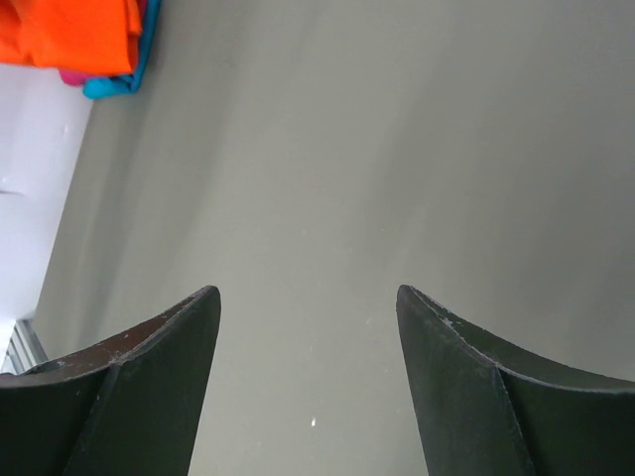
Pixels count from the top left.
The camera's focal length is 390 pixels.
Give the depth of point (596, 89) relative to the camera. 21.7 cm
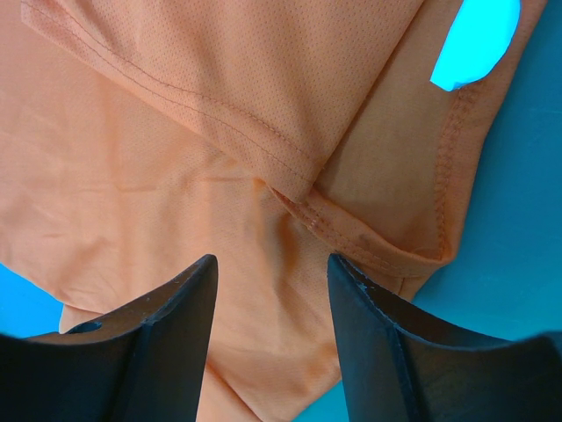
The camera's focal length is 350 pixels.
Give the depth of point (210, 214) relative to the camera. 17.1 cm
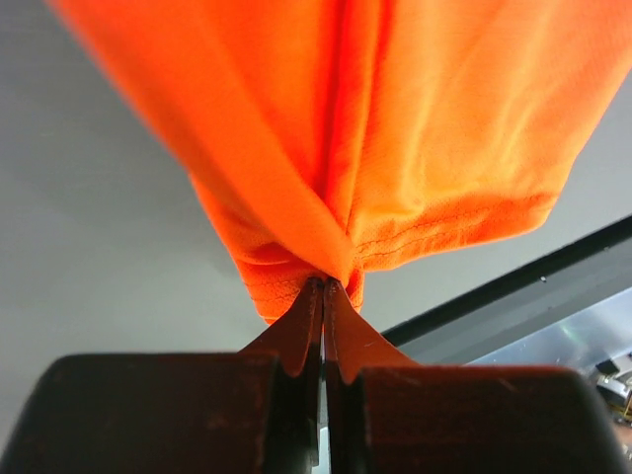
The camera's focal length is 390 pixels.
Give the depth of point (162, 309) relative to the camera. 17.5 cm
